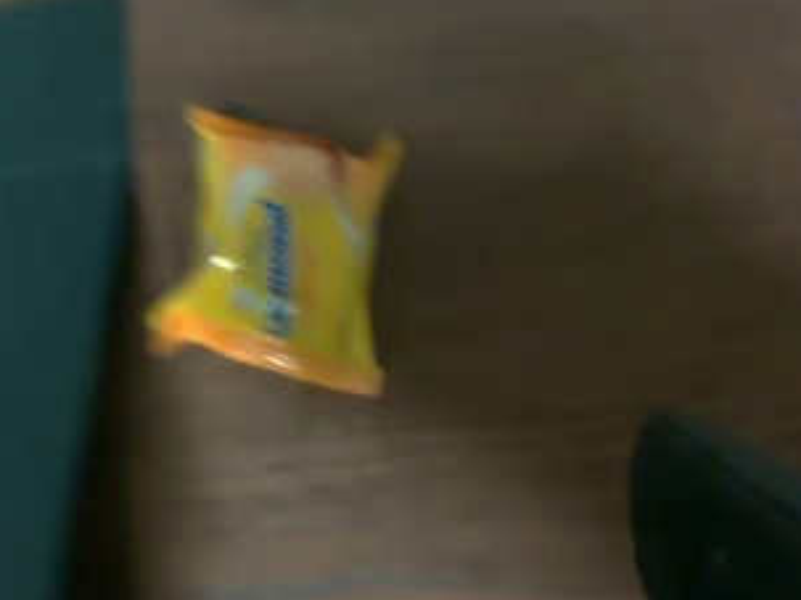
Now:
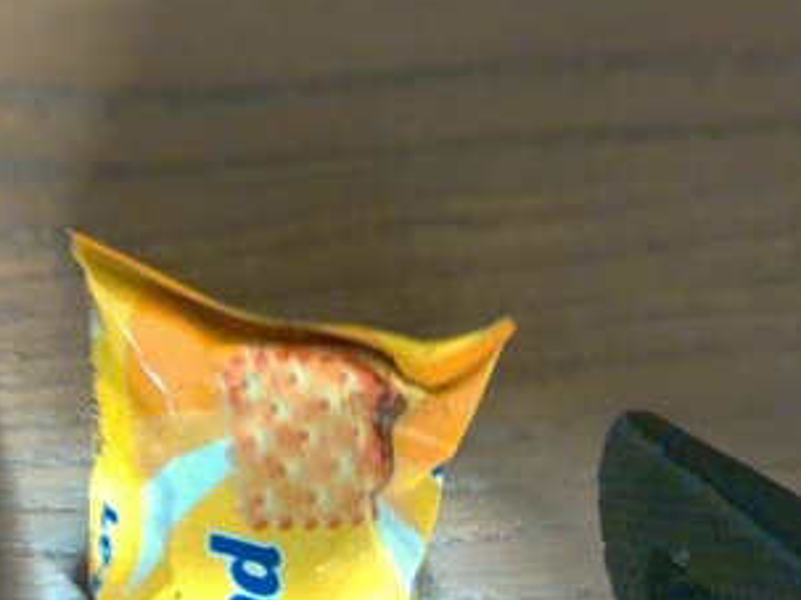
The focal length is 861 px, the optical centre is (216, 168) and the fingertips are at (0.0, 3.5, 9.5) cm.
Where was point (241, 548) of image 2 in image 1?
[272, 205]
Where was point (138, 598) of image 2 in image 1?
[225, 238]
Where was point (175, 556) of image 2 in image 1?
[242, 212]
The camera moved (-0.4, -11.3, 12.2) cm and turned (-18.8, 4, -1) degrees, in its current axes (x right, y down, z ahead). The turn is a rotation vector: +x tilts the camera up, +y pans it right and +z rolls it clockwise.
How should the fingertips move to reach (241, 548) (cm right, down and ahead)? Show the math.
Same point in image 1: (272, 205)
Lens distortion: small
Corrected for the turn = (272, 205) rotated by (18.8, -4, 1) degrees = (214, -84)
Shift in y = -84 − 548 = -632 px
Pixels from centre = -84 − 168 = -252 px
Depth = (focal length × move down − pixels from centre × move ahead) / shift = (861 × (-11.3) − (-252) × 12.2) / (-632) = (-9729.3 − (-3074.4)) / (-632) = -6654.9 / (-632) = 10.5 cm
Right of the camera = (x − centre x) × depth / focal length = (241 − 216) × 10.5 / 861 = 0.3 cm
Down from the camera = (y − centre y) × depth / focal length = (548 − 168) × 10.5 / 861 = 4.6 cm
Offset = (right, down, depth) − fingertips = (0.3, 4.6, 10.5) − (0.0, 3.5, 9.5) = (0.3, 1.1, 1.0) cm
Between the fingers? maybe
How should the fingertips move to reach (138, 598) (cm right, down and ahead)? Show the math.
Same point in image 1: (225, 238)
Lens distortion: small
Corrected for the turn = (225, 238) rotated by (18.8, -4, 1) degrees = (165, -50)
Shift in y = -50 − 598 = -648 px
Pixels from centre = -50 − 168 = -218 px
Depth = (focal length × move down − pixels from centre × move ahead) / shift = (861 × (-11.3) − (-218) × 12.2) / (-648) = (-9729.3 − (-2659.6)) / (-648) = -7069.7 / (-648) = 10.9 cm
Right of the camera = (x − centre x) × depth / focal length = (138 − 216) × 10.9 / 861 = -1.0 cm
Down from the camera = (y − centre y) × depth / focal length = (598 − 168) × 10.9 / 861 = 5.4 cm
Offset = (right, down, depth) − fingertips = (-1.0, 5.4, 10.9) − (0.0, 3.5, 9.5) = (-1.0, 1.9, 1.4) cm
Between the fingers? no
